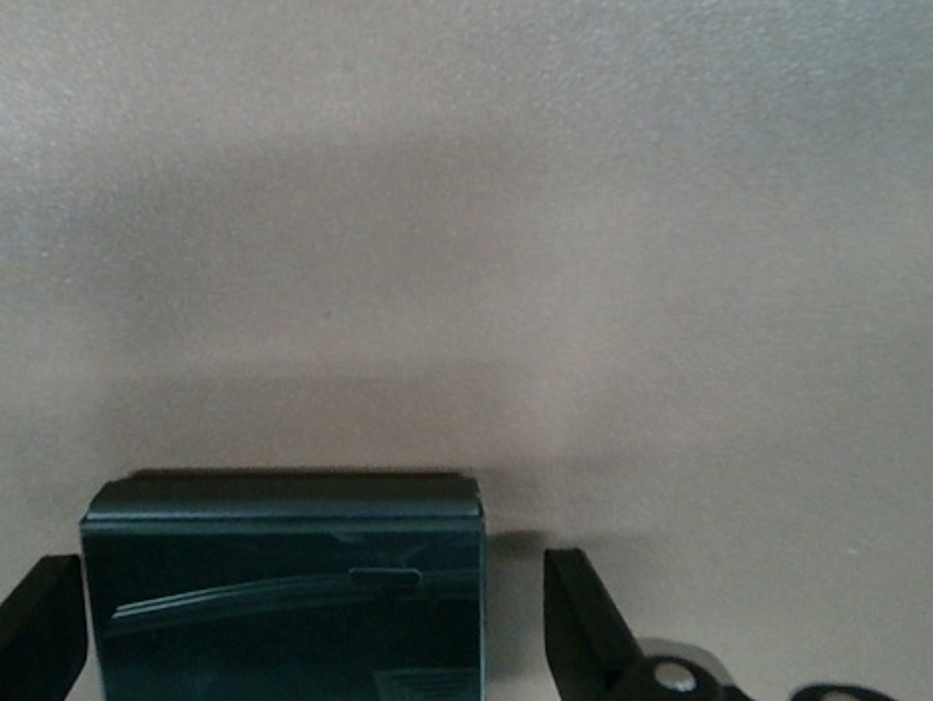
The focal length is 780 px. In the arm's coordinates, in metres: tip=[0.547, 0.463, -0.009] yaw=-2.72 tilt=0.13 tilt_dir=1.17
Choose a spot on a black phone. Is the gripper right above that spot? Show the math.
Black phone: pixel (283, 635)
Going straight down, the gripper lands at: (315, 566)
Error right in the image ≈ 0.000 m
Error up in the image ≈ 0.007 m (measured in the arm's xy plane; from this camera angle, the point appears below the landing spot)
Image right, in the arm's axes = (cos(yaw), sin(yaw)) = (cos(-2.72), sin(-2.72)) = (-0.912, -0.409)
Image up, in the arm's axes = (-sin(yaw), cos(yaw)) = (0.409, -0.912)
Move = error right * image right + error up * image up = 0.000 * (-0.912, -0.409) + 0.007 * (0.409, -0.912) = (0.003, -0.006) m
Goal = tip + move = (0.547, 0.463) + (0.003, -0.006) = (0.550, 0.457) m
Length of the move = sqrt(0.003^2 + (-0.006)^2) = 0.007 m
Lined up (within 0.02 m)? 0.007 < 0.02, so yes
